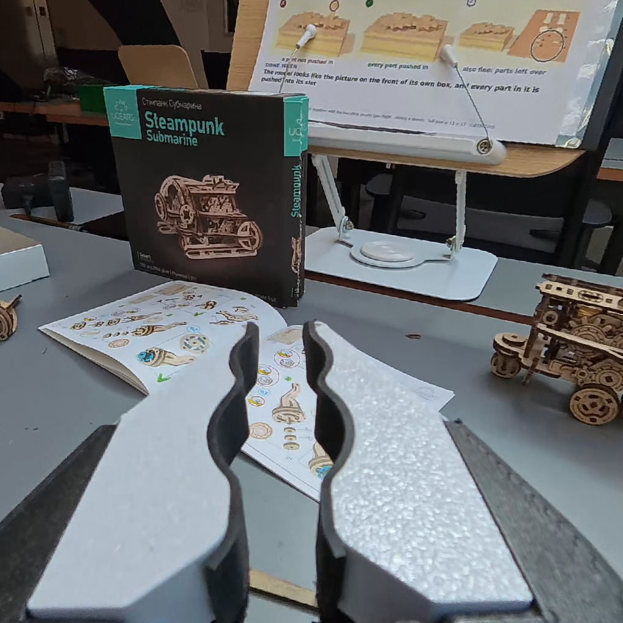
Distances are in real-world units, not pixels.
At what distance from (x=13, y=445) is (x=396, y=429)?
26.9cm

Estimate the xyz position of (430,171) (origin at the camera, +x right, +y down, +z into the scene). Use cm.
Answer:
(29.4, -33.9, 130.5)

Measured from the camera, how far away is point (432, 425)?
0.307 feet

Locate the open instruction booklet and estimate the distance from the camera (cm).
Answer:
[146, 333], 37.0 cm

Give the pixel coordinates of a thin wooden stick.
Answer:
(283,589)

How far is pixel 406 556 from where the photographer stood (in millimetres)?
67

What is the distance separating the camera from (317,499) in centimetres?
24.7

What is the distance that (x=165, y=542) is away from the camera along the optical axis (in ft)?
0.221

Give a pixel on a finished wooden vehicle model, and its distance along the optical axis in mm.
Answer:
(598, 346), 296 mm

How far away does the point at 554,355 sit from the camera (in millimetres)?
332

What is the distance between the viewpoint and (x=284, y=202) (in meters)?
0.412

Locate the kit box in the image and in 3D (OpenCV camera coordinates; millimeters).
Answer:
(210,187), at (-90, -104, 441)

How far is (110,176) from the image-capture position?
2577 millimetres

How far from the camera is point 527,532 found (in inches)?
2.81

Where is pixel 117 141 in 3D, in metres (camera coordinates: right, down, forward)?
(-0.182, -0.153, 0.471)
